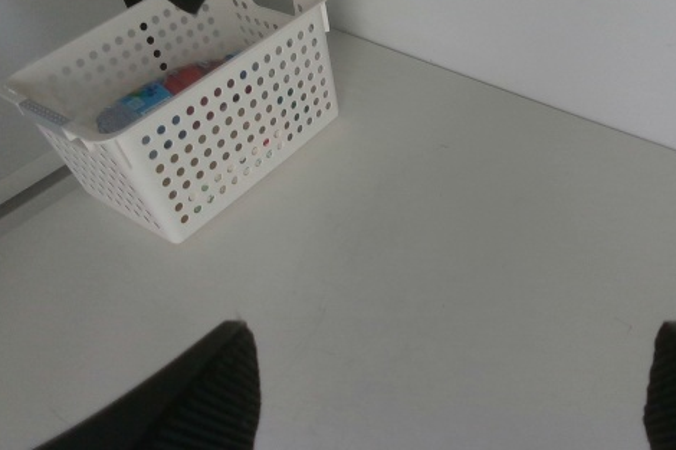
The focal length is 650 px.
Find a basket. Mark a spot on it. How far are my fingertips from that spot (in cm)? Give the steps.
Where the fingertips would meet: at (452, 369), depth: about 11.9 cm
Basket: at (170, 168), depth: about 56.7 cm
Forward = object depth - fingertip depth = 56.7 - 11.9 = 44.8 cm
Right of the fingertips: about -21.8 cm
Down from the fingertips: about -5.4 cm
Total distance = sqrt(forward^2 + right^2 + down^2) = sqrt(44.8^2 + (-21.8)^2 + (-5.4)^2) = 50.1 cm
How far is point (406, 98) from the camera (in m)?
0.757
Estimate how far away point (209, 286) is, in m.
0.569
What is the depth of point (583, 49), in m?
0.633
